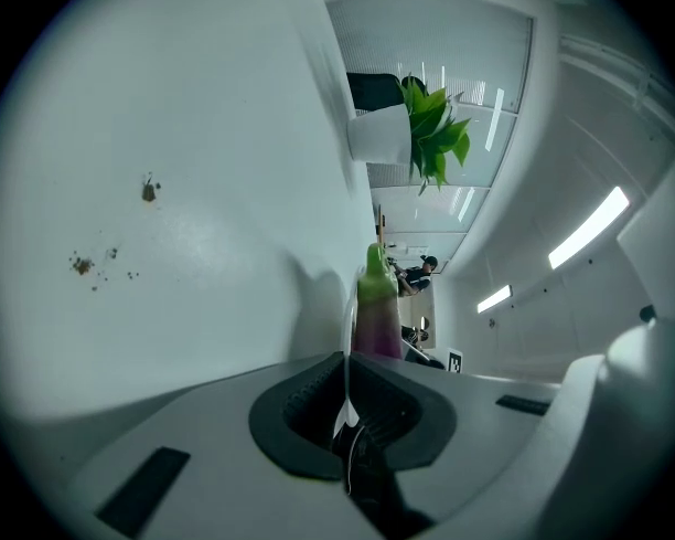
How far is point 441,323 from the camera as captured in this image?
147.52 inches

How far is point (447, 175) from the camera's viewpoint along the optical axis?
70.02 inches

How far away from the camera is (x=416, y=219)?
261.1cm

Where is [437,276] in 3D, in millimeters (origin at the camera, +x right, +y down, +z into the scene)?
(2753, 181, 4167)

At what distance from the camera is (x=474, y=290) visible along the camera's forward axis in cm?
334.4

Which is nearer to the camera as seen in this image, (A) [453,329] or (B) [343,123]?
(B) [343,123]

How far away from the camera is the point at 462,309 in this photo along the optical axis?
144.51 inches

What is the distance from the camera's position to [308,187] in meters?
0.115

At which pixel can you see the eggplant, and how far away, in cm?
(374, 316), 12.9 cm

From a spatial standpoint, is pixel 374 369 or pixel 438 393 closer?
pixel 438 393

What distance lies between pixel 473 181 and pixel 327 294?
2.756m

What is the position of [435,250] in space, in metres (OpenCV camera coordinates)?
(2.121, -0.437, 3.289)

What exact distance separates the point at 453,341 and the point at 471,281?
1.610 m

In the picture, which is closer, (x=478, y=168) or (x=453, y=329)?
(x=478, y=168)

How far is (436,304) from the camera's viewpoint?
3968 mm

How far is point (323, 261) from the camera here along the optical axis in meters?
0.145

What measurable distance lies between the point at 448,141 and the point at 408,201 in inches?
96.54

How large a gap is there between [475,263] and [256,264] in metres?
4.535
